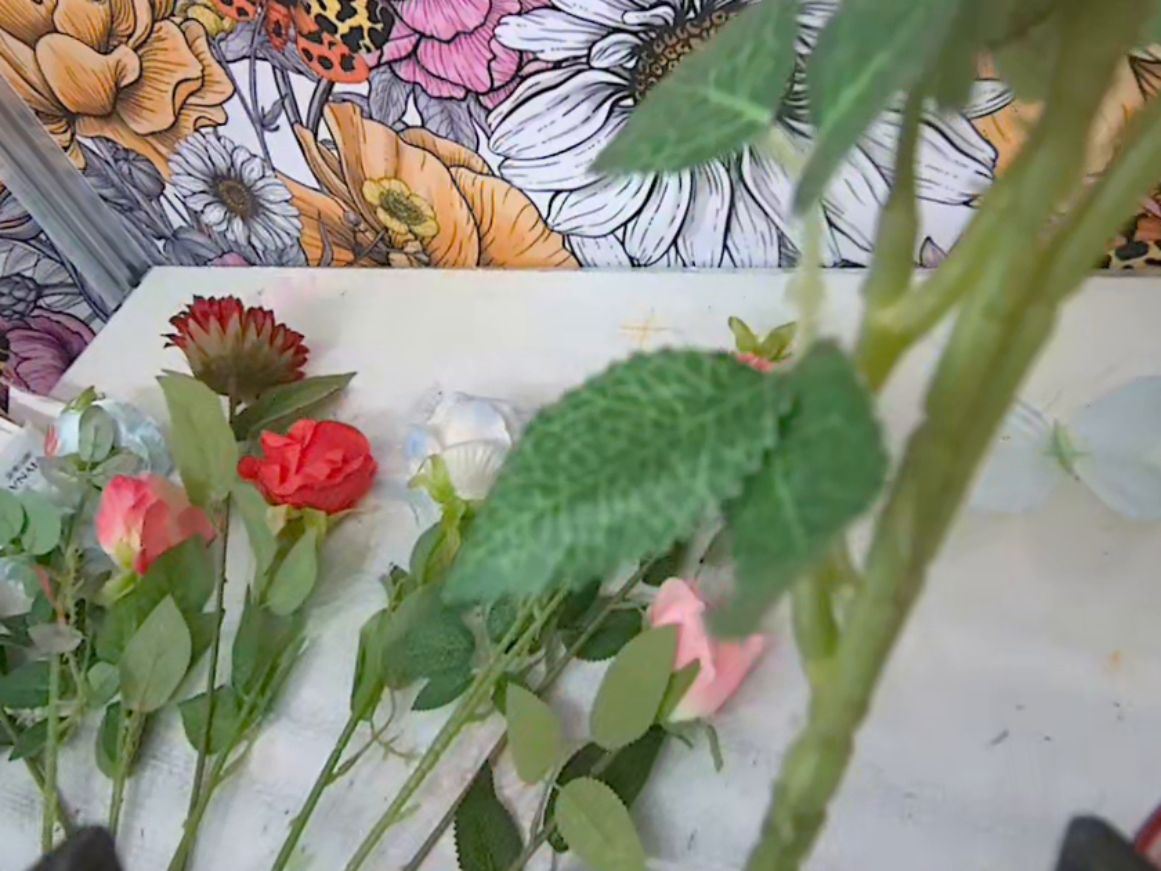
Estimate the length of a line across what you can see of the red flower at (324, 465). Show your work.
Real size ≈ 6.7 cm
Edge pixels: (263, 456), (375, 474)
Size in pixels = sqrt((375 - 263)^2 + (474 - 456)^2) = 113 px
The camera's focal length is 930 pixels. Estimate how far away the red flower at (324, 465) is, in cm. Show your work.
Depth = focal length * real size / size in pixels = 930 * 6.7 / 113 = 55.1 cm
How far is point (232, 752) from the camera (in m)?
0.489
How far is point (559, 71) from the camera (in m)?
0.588
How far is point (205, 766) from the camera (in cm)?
48.8
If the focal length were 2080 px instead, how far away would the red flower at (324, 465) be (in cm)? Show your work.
Depth = focal length * real size / size in pixels = 2080 * 6.7 / 113 = 123.3 cm
